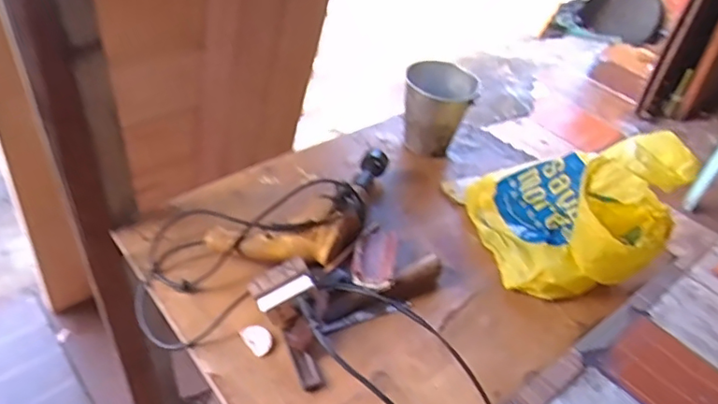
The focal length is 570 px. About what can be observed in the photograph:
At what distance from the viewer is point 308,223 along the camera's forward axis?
0.894m

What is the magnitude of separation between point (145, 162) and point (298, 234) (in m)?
0.802

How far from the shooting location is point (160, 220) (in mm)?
968

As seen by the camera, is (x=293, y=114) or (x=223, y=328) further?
(x=293, y=114)

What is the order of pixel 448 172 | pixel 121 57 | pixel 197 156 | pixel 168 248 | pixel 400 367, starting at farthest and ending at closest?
pixel 197 156 → pixel 121 57 → pixel 448 172 → pixel 168 248 → pixel 400 367

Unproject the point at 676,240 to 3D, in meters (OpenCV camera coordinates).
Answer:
(1.177, 0.144, 2.125)

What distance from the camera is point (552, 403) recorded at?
62.83 inches

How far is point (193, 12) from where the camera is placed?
1.222 m

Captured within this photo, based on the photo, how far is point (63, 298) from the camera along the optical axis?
4.966ft

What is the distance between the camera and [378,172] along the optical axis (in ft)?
3.461

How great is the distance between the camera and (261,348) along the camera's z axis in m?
0.800

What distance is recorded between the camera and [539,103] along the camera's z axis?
108.71 inches

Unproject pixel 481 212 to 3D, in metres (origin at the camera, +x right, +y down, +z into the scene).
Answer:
(0.214, 0.019, 1.004)

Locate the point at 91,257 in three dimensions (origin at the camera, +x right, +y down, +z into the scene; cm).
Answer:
(-43.8, 9.1, 93.7)

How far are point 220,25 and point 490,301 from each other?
33.12 inches

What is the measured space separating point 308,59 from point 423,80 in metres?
0.470

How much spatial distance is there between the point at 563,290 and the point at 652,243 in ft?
0.488

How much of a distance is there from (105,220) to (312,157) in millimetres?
398

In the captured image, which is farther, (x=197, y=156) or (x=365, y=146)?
(x=197, y=156)

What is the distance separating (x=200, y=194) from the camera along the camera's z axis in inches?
39.80

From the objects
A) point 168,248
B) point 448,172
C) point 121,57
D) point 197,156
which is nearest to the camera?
point 168,248

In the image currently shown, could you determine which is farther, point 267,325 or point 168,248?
point 168,248

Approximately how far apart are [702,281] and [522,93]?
1.160 meters
